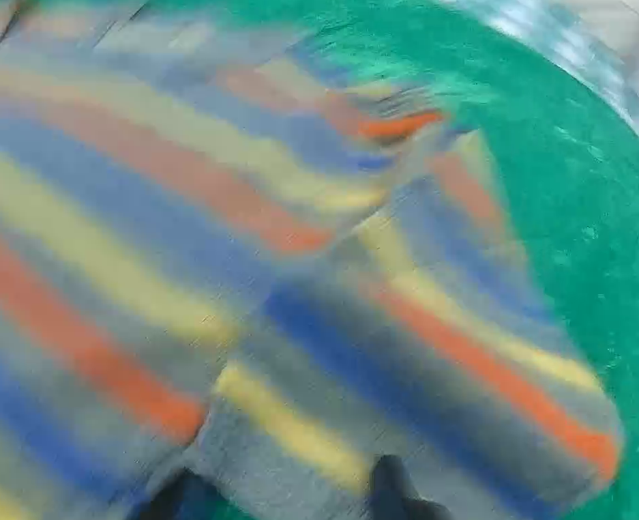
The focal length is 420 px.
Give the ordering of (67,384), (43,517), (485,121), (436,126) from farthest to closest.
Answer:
1. (485,121)
2. (436,126)
3. (67,384)
4. (43,517)

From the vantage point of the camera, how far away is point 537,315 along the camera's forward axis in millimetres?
150

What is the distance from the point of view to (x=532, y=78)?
49.6cm

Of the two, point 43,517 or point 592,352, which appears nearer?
point 43,517

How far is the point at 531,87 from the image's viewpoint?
1.470 ft

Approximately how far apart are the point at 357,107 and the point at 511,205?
0.10 meters

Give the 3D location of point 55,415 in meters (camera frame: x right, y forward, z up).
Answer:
(-0.067, 0.085, -0.036)

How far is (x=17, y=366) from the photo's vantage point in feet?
0.29

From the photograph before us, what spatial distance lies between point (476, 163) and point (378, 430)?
17.0 centimetres

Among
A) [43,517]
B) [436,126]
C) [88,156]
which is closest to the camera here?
[43,517]

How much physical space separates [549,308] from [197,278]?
139 millimetres

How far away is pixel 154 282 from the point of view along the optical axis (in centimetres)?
11.7

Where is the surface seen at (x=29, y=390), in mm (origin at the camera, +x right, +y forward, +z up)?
(-76, 87, -30)

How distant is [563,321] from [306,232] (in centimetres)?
11.4

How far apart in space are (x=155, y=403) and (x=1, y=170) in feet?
0.41

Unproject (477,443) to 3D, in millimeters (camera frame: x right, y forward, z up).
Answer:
(47, 106, -50)

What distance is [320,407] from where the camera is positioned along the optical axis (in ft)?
0.35

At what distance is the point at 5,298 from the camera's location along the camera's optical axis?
0.10 meters

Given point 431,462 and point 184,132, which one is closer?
point 431,462

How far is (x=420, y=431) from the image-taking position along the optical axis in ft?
0.35

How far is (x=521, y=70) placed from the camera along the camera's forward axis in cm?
50.1

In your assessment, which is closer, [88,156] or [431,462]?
[431,462]

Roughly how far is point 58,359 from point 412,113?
0.23 meters
